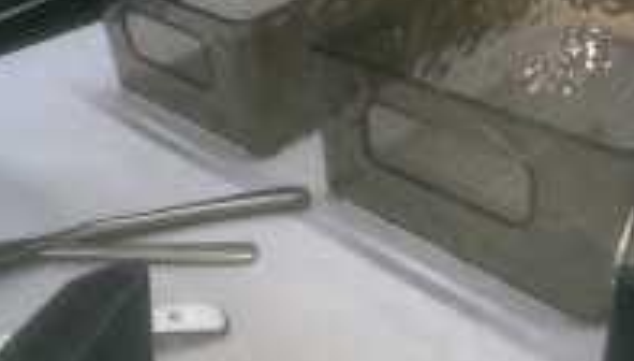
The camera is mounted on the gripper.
Question: what depth is pixel (65, 191) at
Give it in mm.
Answer: 370 mm

Question: is pixel (490, 336) closer than 100 mm to the camera
Answer: no

Question: How far back from the lens is pixel (368, 282), in mm?
Answer: 292 mm

